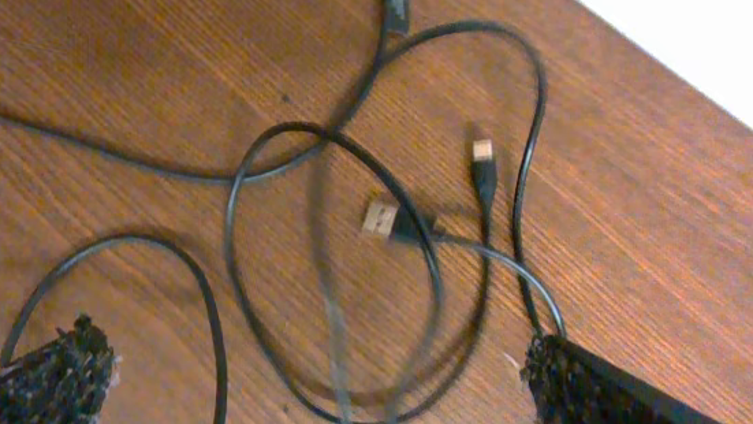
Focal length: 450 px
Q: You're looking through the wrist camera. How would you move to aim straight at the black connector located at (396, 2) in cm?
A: right 3.4 centimeters / up 6.3 centimeters
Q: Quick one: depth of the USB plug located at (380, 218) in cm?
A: 20.4 centimeters
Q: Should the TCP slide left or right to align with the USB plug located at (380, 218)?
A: right
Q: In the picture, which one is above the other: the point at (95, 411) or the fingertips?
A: the fingertips
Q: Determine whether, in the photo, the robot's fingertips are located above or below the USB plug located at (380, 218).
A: below
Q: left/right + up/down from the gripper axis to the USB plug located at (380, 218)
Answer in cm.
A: right 2.4 centimeters / down 2.6 centimeters
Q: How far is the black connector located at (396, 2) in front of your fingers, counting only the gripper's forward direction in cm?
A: 17.1 centimeters
